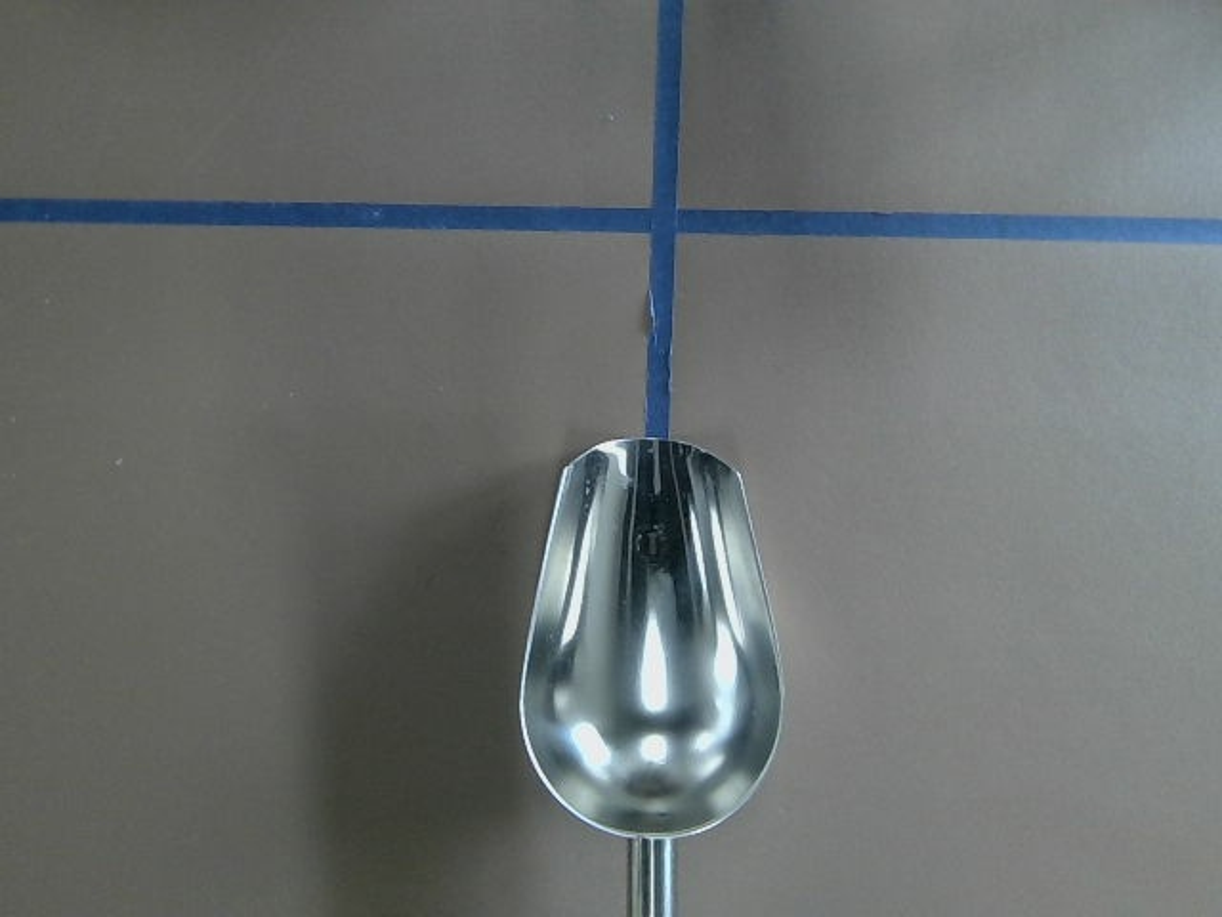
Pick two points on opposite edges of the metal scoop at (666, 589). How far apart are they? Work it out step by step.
Real size ≈ 14.6 cm
Edges: (631, 838), (687, 446)
Apparent size = √((687 − 631)² + (838 − 446)²) = 396 px
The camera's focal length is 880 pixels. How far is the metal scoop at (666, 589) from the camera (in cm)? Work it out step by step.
Distance from the camera = focal length × real size / apparent size = 880 × 14.6 / 396 = 32.4 cm
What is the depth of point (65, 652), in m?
0.371
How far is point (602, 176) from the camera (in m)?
0.360
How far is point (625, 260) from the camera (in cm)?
36.1
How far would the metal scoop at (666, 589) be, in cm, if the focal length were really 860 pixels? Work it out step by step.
Distance from the camera = focal length × real size / apparent size = 860 × 14.6 / 396 = 31.7 cm
